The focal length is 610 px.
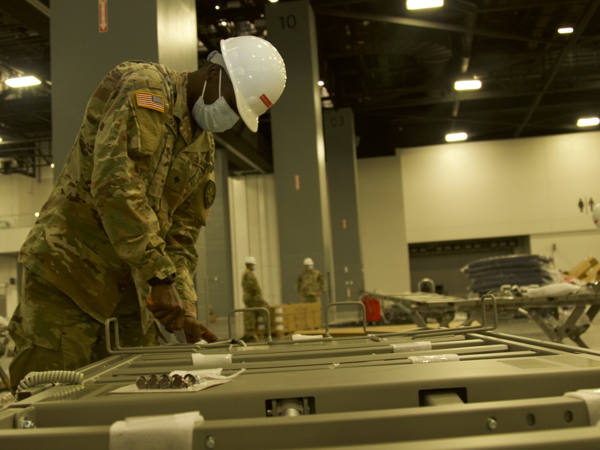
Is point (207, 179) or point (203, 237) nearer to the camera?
point (207, 179)

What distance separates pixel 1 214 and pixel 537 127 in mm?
20129

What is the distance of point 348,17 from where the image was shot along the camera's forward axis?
14669mm

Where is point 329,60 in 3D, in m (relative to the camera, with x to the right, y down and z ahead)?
(0.84, -4.81, 17.85)

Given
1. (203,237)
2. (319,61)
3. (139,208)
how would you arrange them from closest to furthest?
(139,208) < (203,237) < (319,61)

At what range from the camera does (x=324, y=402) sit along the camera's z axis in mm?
1147

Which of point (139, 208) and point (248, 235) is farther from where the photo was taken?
point (248, 235)

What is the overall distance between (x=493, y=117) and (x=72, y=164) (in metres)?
22.3

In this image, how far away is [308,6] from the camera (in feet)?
40.1

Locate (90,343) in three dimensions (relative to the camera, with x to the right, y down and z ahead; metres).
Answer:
(-0.83, 0.47, 2.41)

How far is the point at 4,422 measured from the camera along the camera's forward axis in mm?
1066

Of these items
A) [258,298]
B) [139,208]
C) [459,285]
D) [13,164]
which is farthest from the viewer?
[459,285]

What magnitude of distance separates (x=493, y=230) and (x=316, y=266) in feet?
40.3

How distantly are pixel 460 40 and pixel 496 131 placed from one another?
9366 mm

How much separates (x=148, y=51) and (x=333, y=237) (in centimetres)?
1564

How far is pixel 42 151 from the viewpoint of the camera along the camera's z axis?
20117 mm

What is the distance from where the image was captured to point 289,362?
164 cm

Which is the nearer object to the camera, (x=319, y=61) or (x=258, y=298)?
(x=258, y=298)

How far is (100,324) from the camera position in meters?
2.48

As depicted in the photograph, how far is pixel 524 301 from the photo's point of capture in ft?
22.7

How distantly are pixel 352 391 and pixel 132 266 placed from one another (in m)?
1.16

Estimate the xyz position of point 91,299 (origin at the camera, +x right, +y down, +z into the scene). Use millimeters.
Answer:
(-824, 293, 2395)

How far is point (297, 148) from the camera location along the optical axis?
12018 mm
